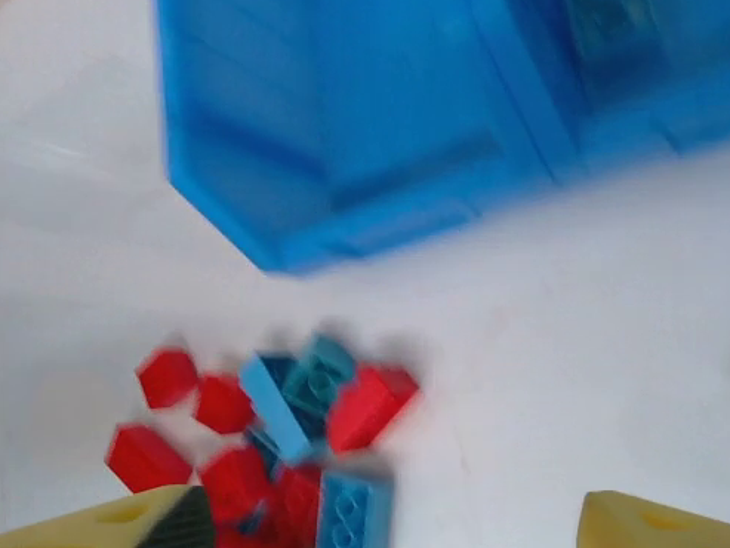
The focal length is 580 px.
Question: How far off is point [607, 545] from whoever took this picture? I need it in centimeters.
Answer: 8.1

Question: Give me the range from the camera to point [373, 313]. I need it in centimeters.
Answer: 32.9

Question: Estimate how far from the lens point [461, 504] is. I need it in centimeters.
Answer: 28.4

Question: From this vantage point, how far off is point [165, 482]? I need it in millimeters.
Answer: 375

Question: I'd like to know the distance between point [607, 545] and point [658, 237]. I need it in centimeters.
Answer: 20.2

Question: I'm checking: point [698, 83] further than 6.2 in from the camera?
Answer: Yes.

